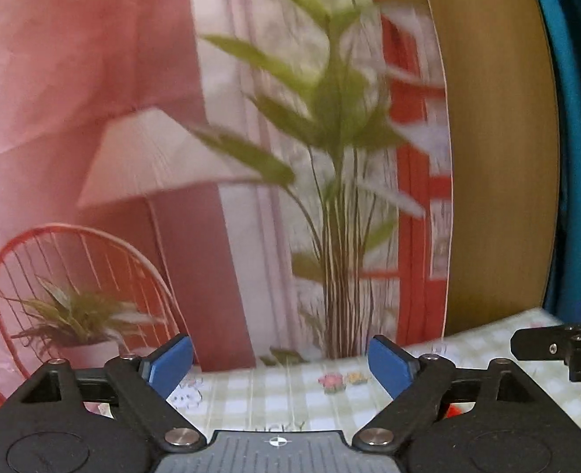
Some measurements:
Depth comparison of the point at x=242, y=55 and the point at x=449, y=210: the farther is the point at x=449, y=210.
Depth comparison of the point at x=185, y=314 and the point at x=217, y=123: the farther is the point at x=185, y=314.
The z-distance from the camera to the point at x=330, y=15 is 380 millimetres.
